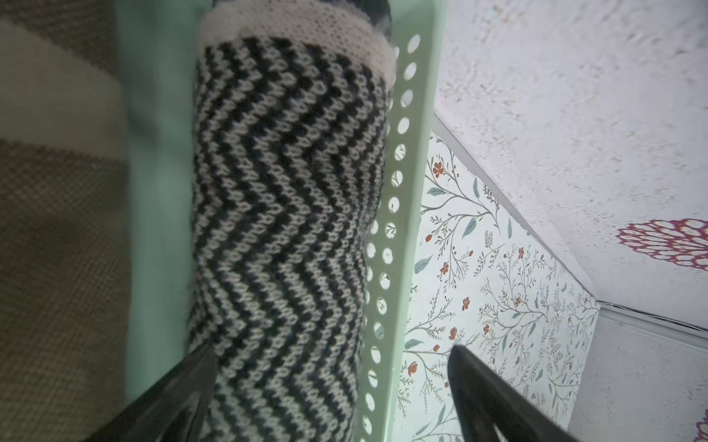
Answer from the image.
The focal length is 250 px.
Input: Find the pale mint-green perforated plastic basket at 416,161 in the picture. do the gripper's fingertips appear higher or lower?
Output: lower
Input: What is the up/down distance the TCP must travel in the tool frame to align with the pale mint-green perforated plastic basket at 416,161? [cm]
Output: 5.7 cm up
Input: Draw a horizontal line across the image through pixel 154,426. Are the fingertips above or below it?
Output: above
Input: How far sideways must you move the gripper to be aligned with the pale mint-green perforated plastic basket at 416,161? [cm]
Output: 3.8 cm to the right
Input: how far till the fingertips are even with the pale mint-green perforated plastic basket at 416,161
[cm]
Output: 5.8 cm
